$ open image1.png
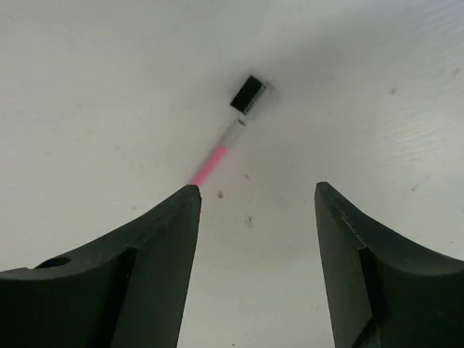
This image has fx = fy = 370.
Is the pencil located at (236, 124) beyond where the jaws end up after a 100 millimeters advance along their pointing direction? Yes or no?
no
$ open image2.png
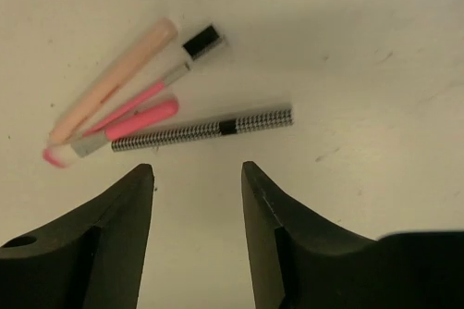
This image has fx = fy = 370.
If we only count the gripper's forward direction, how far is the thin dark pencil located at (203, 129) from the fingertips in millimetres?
Something like 69 millimeters.
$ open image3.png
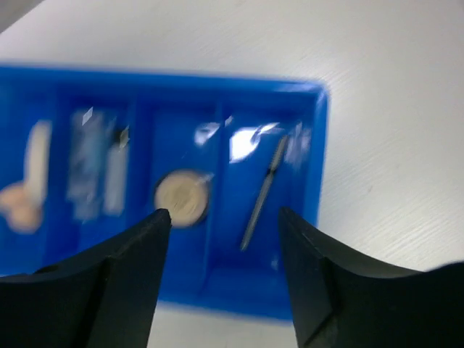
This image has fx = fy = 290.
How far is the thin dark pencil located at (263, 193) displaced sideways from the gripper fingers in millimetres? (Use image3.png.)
Roughly 37 millimeters to the right for the thin dark pencil located at (263, 193).
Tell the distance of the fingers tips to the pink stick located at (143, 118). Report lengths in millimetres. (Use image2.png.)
Around 106 millimeters, I'd say.
